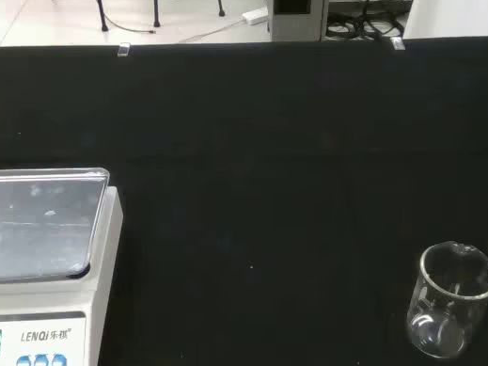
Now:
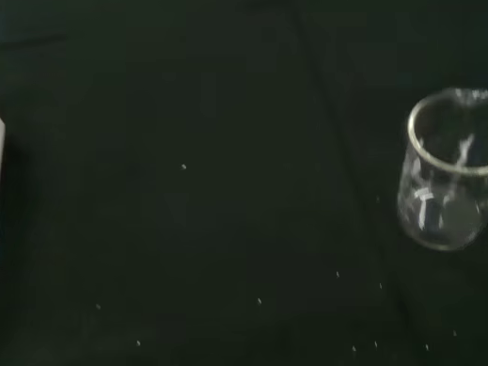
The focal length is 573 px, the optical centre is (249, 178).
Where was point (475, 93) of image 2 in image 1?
[466, 247]
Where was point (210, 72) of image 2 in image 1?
[276, 203]
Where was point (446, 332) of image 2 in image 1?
out of view
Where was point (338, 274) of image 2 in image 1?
[358, 362]
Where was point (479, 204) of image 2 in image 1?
[464, 328]
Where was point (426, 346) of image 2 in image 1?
out of view
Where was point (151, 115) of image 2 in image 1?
[231, 226]
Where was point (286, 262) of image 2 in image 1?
[321, 347]
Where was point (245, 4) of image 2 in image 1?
[306, 159]
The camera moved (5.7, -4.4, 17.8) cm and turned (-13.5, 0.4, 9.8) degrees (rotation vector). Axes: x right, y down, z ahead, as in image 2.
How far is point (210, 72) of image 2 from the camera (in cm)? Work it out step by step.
In image 1: (276, 203)
Lens distortion: small
Without the rotation = (276, 203) rotated by (13.5, -0.4, -9.8) degrees = (265, 63)
Disparity in x = 265 − 210 = 55 px
Pixels from centre = 265 − 249 = 16 px
Depth = (focal length × move right − pixels from centre × move ahead) / disparity = (573 × 5.7 − 16 × 17.8) / 55 = (3266.1 − 284.8) / 55 = 2981.3 / 55 = 54.2 cm
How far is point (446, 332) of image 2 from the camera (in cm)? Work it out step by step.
In image 1: out of view, so can't triangulate
Estimated depth ≈ 37.6 cm
